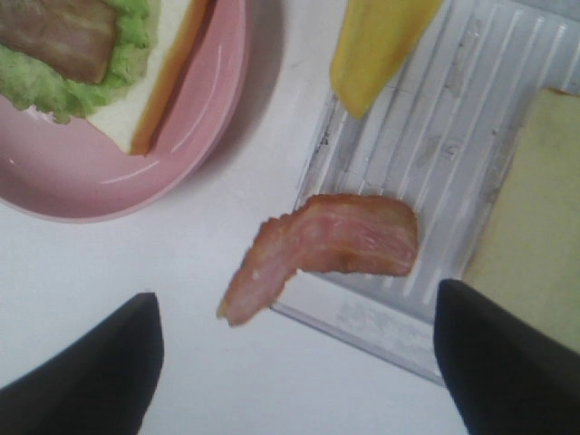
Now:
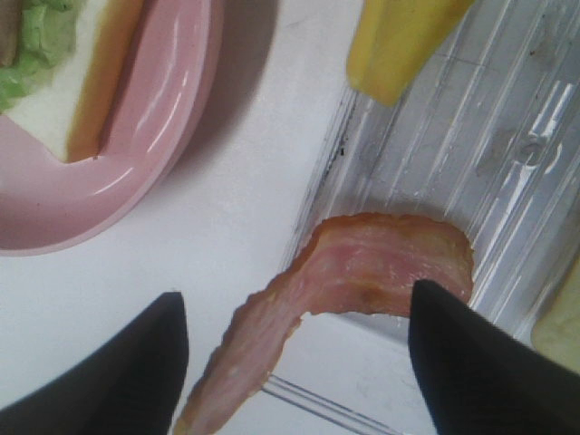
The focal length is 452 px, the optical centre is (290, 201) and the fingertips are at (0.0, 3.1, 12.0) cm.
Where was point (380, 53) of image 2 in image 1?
[349, 79]
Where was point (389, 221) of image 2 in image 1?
[358, 200]
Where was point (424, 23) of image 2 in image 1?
[377, 61]
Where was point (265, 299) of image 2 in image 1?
[277, 229]
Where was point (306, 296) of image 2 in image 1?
[301, 252]
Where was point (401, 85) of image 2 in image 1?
[364, 105]
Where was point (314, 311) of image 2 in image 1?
[305, 268]
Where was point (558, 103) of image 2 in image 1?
[467, 119]
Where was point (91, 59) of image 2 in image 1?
[156, 81]
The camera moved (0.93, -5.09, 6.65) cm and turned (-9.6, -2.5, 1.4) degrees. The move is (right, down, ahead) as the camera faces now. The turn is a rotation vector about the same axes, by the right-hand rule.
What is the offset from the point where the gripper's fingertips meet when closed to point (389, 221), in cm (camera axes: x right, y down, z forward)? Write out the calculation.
Same point in image 1: (358, 200)
Lens distortion: small
With the camera's turn undone = (358, 200) rotated by (9.6, 2.5, -1.4) degrees = (379, 121)
Disparity in y = 121 − 221 = -100 px
Pixels from centre = 121 − 201 = -80 px
Depth = (focal length × move down − pixels from centre × move ahead) ÷ disparity = (452 × (-5.09) − (-80) × 6.65) ÷ (-100) = (-2300.68 − (-532)) ÷ (-100) = -1768.68 ÷ (-100) = 17.7 cm
Right of the camera = (x − centre x) × depth ÷ focal length = (389 − 290) × 17.7 ÷ 452 = 3.9 cm
Down from the camera = (y − centre y) × depth ÷ focal length = (221 − 201) × 17.7 ÷ 452 = 0.8 cm
From the fingertips = (right, down, depth) − fingertips = (3.9, 0.8, 17.7) − (0.0, 3.1, 12.0) = (3.9, -2.3, 5.7) cm
Would closing now pinch that exact spot? no
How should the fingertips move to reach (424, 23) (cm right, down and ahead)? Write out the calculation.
Same point in image 1: (377, 61)
Lens distortion: small
With the camera's turn undone = (377, 61) rotated by (9.6, 2.5, -1.4) degrees = (400, -32)
Disparity in y = -32 − 23 = -55 px
Pixels from centre = -32 − 201 = -233 px
Depth = (focal length × move down − pixels from centre × move ahead) ÷ disparity = (452 × (-5.09) − (-233) × 6.65) ÷ (-55) = (-2300.68 − (-1549.45)) ÷ (-55) = -751.23 ÷ (-55) = 13.7 cm
Right of the camera = (x − centre x) × depth ÷ focal length = (424 − 290) × 13.7 ÷ 452 = 4.1 cm
Down from the camera = (y − centre y) × depth ÷ focal length = (23 − 201) × 13.7 ÷ 452 = -5.4 cm
From the fingertips = (right, down, depth) − fingertips = (4.1, -5.4, 13.7) − (0.0, 3.1, 12.0) = (4.1, -8.5, 1.7) cm
Would closing now pinch that exact spot? no
